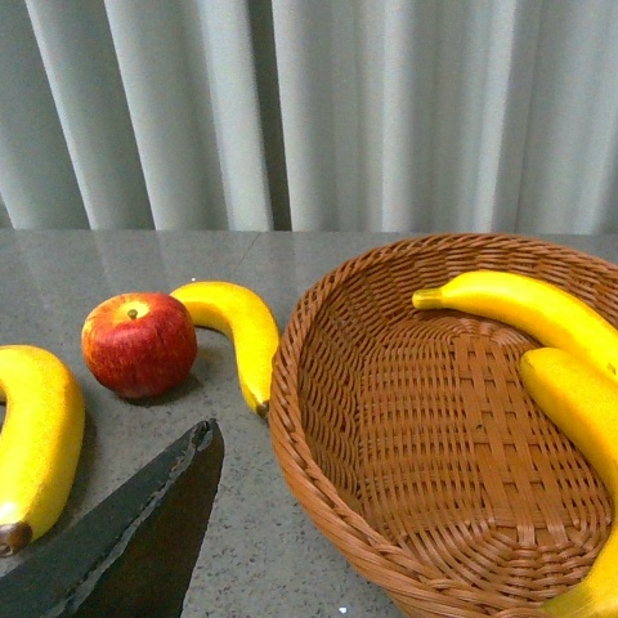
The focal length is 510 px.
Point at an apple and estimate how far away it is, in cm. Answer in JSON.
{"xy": [138, 340], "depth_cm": 32.8}
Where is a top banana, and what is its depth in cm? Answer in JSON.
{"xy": [528, 303], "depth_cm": 38.6}
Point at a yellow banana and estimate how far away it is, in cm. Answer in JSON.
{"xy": [30, 477], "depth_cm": 25.4}
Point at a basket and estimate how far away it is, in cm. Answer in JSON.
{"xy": [416, 451], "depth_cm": 29.9}
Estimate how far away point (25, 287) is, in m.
0.507
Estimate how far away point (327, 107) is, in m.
0.595
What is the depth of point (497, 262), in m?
0.432
